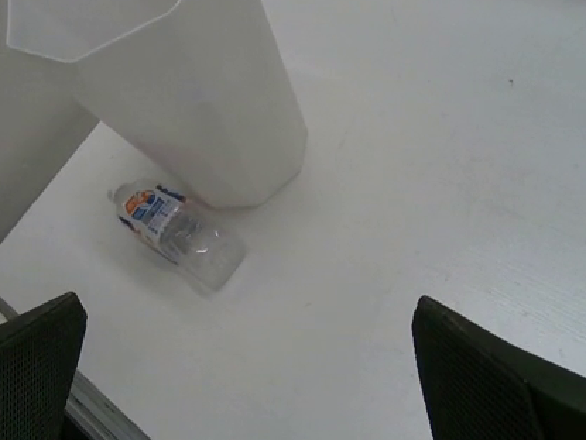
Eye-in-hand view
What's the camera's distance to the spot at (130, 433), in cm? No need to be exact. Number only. 56
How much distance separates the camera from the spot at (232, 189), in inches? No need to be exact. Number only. 24
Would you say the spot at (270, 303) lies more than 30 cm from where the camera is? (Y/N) Y.
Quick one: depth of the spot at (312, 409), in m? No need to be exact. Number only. 0.51
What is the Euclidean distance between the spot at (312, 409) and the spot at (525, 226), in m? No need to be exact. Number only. 0.27
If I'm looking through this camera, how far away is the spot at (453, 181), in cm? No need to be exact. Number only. 58
